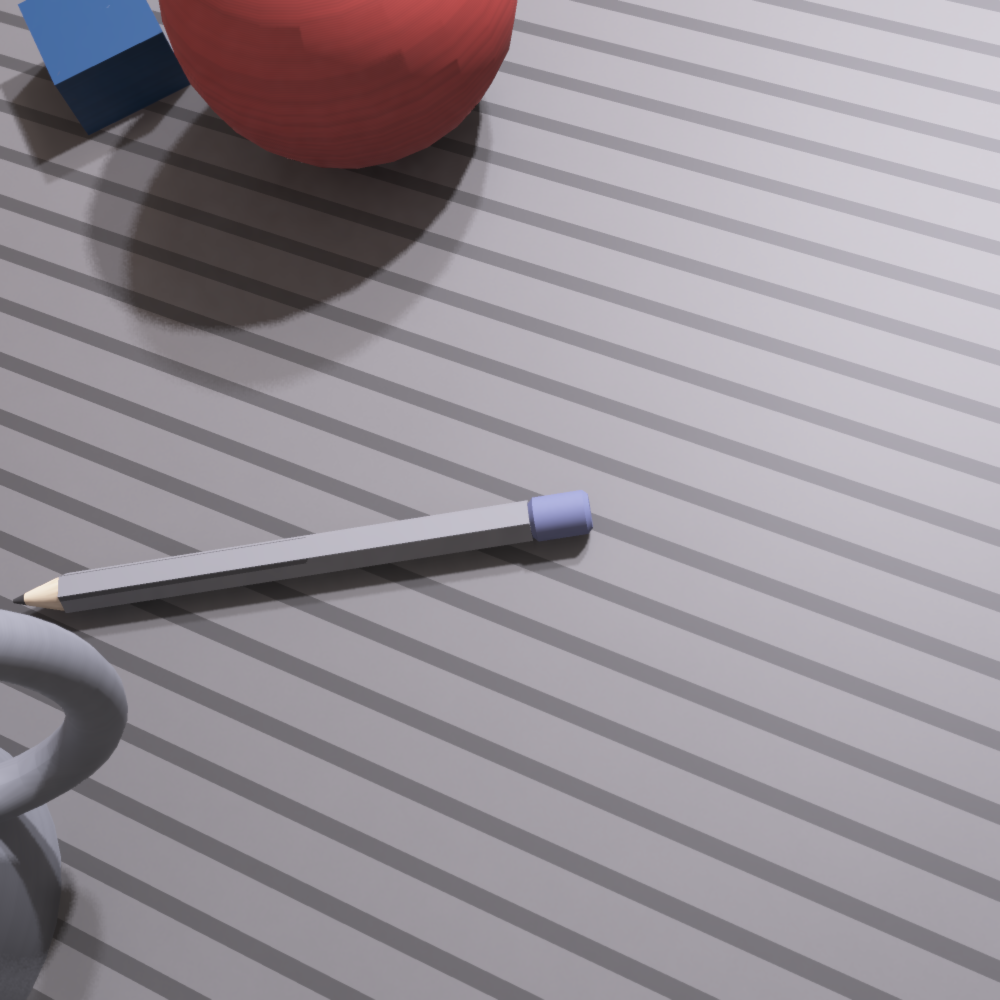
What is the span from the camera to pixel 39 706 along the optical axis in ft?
0.858

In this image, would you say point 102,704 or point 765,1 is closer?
point 102,704

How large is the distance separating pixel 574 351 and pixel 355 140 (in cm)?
6.3

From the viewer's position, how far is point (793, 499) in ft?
0.838

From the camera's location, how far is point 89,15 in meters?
0.310

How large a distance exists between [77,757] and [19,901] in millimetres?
33

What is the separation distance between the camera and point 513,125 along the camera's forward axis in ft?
0.989

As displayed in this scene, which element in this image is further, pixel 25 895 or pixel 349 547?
pixel 349 547

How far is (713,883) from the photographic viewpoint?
22.9cm

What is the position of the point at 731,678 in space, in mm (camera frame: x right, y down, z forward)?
(43, 33, 243)

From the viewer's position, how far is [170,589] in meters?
0.261

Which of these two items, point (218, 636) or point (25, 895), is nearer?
point (25, 895)

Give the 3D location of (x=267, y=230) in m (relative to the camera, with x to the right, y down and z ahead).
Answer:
(-0.054, -0.062, 0.300)

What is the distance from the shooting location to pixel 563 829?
237 mm

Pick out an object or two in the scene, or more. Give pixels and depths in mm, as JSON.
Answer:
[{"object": "block", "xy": [104, 56], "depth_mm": 304}]

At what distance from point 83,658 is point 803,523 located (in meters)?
0.136

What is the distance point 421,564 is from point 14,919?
98 mm

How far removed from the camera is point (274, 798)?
0.810 feet
